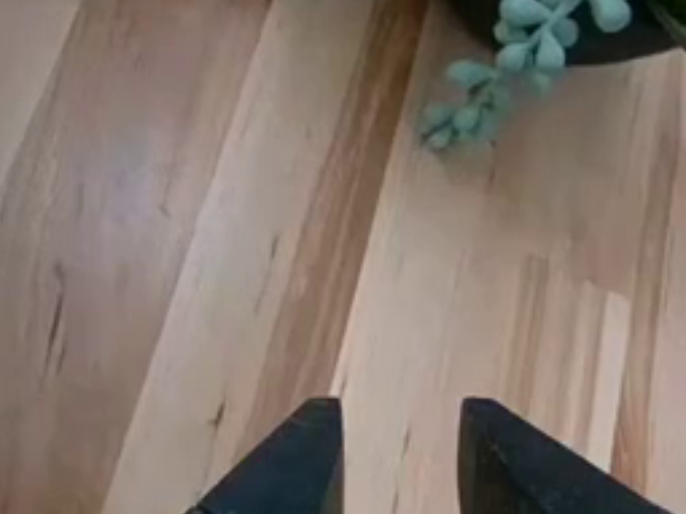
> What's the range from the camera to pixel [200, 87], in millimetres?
about 220 mm
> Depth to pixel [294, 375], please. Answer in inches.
about 8.3 in
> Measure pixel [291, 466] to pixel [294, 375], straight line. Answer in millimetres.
about 129 mm
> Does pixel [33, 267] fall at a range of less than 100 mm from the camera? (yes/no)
no
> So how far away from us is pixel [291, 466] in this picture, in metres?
about 0.082 m
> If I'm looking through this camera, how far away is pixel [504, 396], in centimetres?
about 23.5 cm
